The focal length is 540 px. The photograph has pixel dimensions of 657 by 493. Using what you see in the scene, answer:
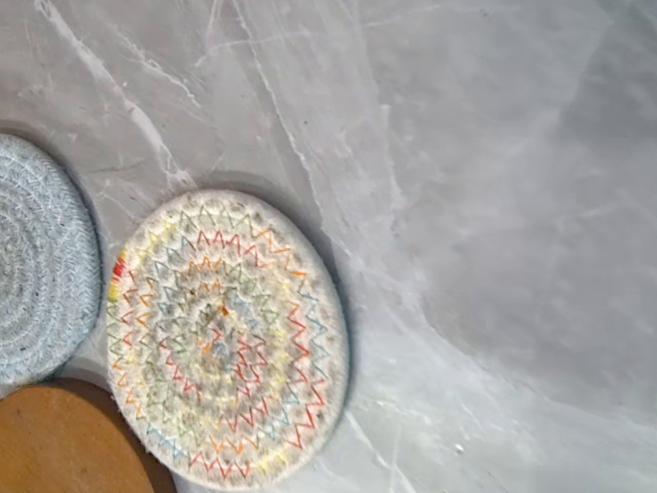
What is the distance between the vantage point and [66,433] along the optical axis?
23.1 centimetres

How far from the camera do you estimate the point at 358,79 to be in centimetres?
17.9

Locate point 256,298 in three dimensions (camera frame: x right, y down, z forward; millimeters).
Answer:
(-26, 18, 199)

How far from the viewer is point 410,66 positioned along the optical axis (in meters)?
0.172

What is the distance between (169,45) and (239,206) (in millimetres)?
65

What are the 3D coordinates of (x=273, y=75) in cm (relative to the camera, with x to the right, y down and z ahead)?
(-1.9, -5.6, 19.1)

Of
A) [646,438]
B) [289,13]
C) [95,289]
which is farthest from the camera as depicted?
[95,289]

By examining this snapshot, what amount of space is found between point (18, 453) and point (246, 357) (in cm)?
12.1

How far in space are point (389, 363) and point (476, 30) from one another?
0.342ft

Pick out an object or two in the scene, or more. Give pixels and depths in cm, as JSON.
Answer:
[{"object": "whitish coaster", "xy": [223, 336], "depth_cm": 20.6}]

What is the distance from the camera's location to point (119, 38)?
0.706 ft

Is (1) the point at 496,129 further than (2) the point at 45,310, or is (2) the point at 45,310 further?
(2) the point at 45,310

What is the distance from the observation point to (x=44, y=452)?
9.34 inches

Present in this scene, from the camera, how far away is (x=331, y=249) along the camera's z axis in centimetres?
18.8

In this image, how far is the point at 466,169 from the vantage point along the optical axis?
168mm

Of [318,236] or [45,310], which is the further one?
[45,310]

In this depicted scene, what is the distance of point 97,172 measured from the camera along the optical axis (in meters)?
0.226
